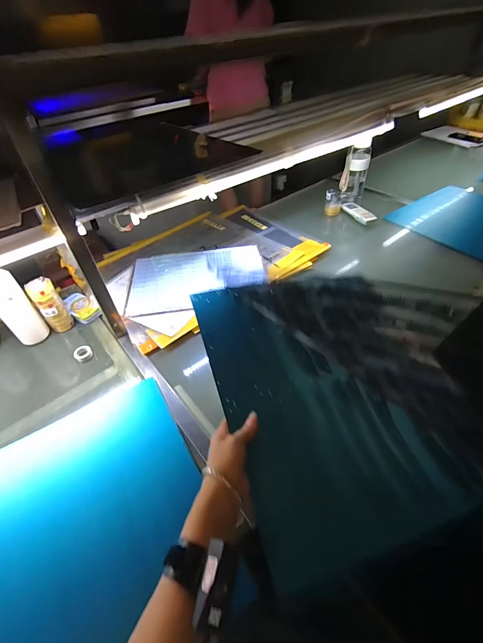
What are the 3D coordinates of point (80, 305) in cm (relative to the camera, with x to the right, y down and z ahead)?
(-40.5, -3.9, 77.7)

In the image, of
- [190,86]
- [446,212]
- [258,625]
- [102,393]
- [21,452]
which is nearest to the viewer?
[258,625]

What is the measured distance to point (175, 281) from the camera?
85.1cm

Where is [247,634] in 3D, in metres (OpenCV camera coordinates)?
(0.009, 0.431, 0.425)

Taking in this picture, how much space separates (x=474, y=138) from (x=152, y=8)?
6.674 feet

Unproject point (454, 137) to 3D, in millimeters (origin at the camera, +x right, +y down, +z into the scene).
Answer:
(1036, -897, 1504)

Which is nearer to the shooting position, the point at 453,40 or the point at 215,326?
the point at 215,326

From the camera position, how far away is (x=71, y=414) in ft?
1.965

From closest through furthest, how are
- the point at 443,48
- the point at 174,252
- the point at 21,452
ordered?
the point at 21,452
the point at 174,252
the point at 443,48

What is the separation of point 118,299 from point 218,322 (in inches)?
15.00

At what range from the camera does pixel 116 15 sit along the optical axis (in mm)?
1938

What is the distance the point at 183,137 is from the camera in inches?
74.04

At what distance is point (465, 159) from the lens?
150.1 cm

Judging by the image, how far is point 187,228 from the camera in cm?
105.5

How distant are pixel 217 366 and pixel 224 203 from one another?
1565 millimetres

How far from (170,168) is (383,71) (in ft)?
4.192

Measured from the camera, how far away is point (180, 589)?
1.017 ft

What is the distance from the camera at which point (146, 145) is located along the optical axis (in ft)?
6.213

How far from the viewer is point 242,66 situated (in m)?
1.478

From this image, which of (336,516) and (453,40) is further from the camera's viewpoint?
(453,40)

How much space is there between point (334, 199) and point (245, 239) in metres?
0.352

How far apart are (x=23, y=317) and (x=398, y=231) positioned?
1313 millimetres

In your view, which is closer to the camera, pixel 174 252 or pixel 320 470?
pixel 320 470
